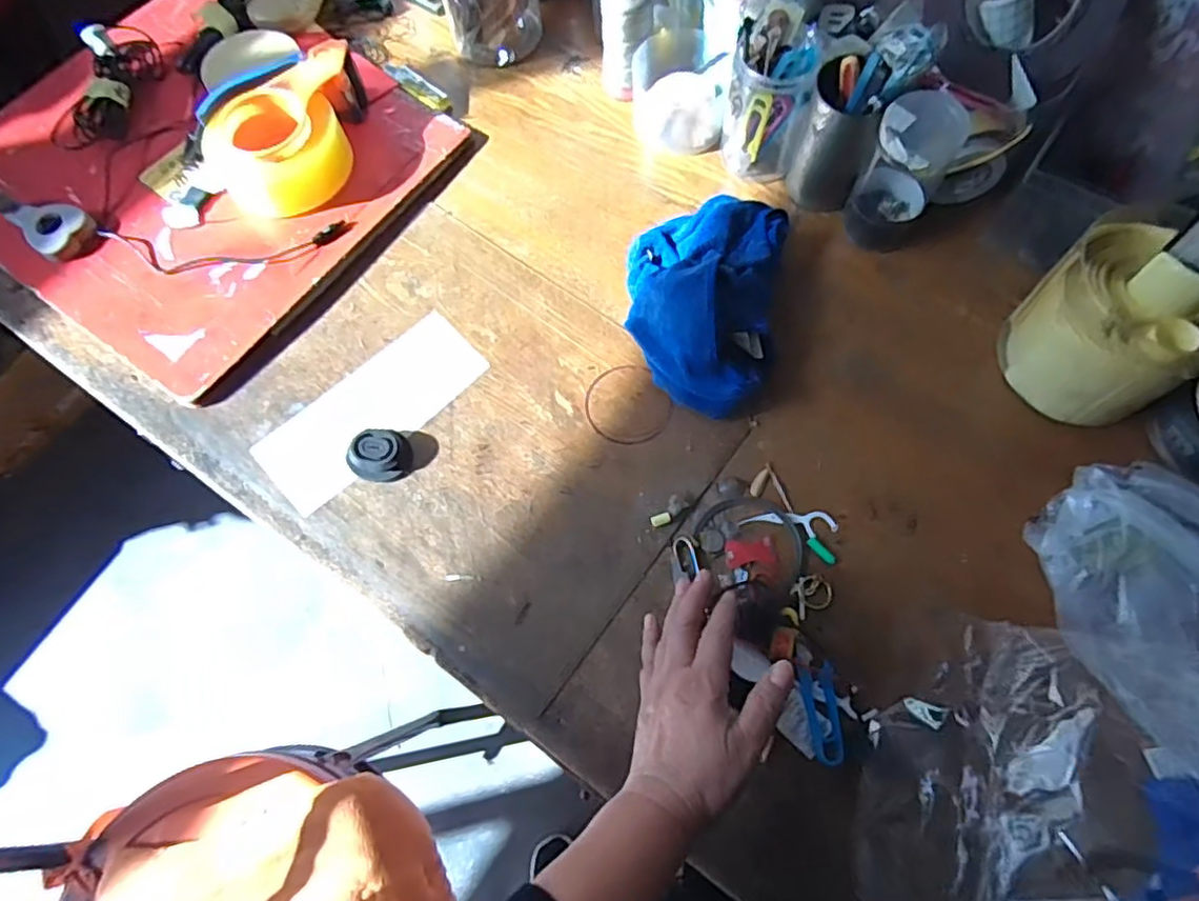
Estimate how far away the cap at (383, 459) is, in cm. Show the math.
Opposite edges: (345, 457), (413, 456)
Actual span ≈ 5.5 cm
Span in pixels = √((413 − 345)² + (457 − 456)²) = 68 px
Focal length ≈ 670 px
Distance = focal length × actual span ÷ span in pixels = 670 × 5.5 ÷ 68 = 54.2 cm
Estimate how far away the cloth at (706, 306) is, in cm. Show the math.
Opposite edges: (714, 196), (714, 419)
Actual span ≈ 19.1 cm
Span in pixels = 419 − 196 = 223 px
Distance = focal length × actual span ÷ span in pixels = 670 × 19.1 ÷ 223 = 57.4 cm
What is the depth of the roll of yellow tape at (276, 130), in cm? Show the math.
Opposite edges: (315, 49), (314, 211)
Actual span ≈ 15.4 cm
Span in pixels = √((315 − 314)² + (211 − 49)²) = 162 px
Distance = focal length × actual span ÷ span in pixels = 670 × 15.4 ÷ 162 = 63.7 cm
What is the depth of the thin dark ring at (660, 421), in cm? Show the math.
Opposite edges: (582, 406), (673, 406)
Actual span ≈ 7.9 cm
Span in pixels = 673 − 582 = 91 px
Distance = focal length × actual span ÷ span in pixels = 670 × 7.9 ÷ 91 = 58.2 cm
